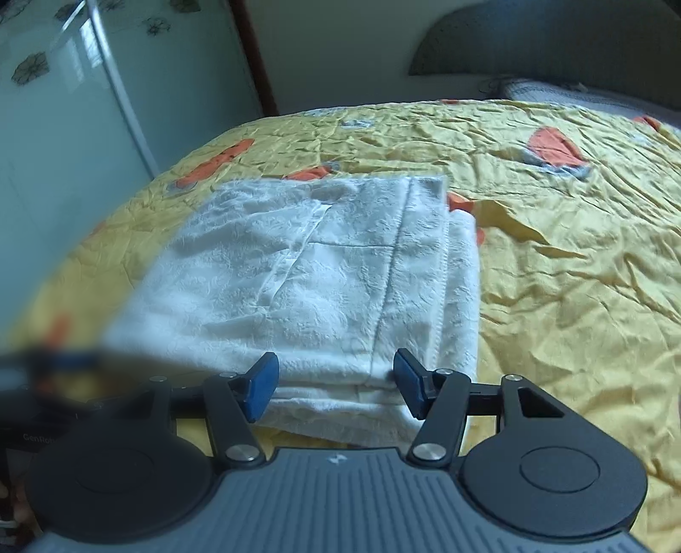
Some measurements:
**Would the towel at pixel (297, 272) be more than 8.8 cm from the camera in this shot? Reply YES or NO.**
YES

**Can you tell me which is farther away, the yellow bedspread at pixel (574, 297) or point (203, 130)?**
point (203, 130)

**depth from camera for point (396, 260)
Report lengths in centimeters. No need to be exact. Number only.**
20

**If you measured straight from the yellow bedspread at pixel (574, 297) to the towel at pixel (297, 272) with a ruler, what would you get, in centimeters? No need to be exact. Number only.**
20

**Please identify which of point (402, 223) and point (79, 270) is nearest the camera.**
point (402, 223)

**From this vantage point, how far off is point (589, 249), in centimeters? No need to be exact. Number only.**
20

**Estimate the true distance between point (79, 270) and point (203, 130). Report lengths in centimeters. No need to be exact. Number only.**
101

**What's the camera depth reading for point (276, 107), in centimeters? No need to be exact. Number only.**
151

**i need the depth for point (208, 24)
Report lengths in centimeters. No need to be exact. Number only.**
101

